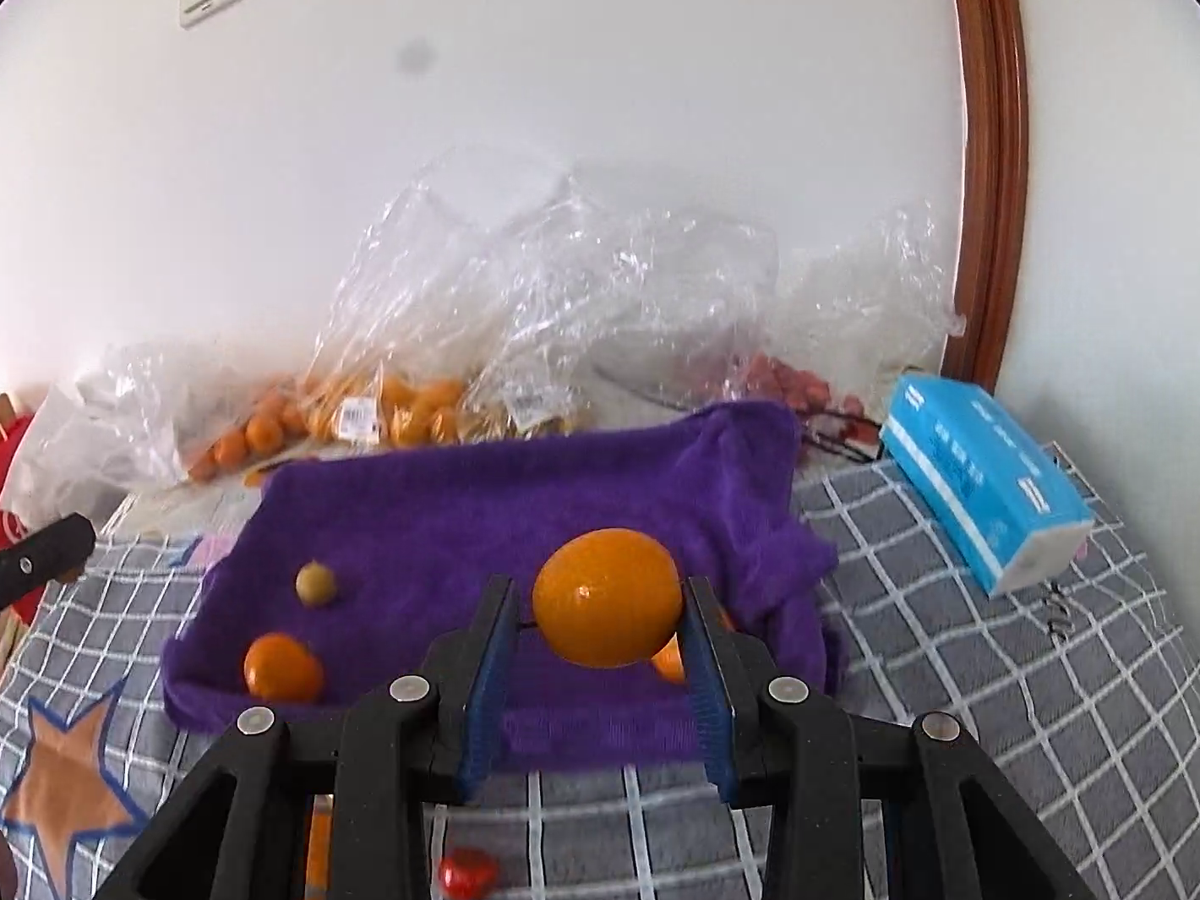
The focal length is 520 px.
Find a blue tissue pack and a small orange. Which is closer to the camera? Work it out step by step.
Blue tissue pack: pixel (1013, 515), depth ≈ 21.6 cm
Small orange: pixel (610, 594), depth ≈ 9.8 cm
Depths: 9.8 < 21.6
Closer: small orange
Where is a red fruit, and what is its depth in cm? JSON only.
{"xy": [469, 873], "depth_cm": 14.6}
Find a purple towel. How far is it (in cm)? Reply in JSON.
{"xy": [412, 533], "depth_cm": 33.0}
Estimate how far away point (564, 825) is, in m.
0.18
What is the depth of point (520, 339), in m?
0.39
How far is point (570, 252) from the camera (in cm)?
34.0
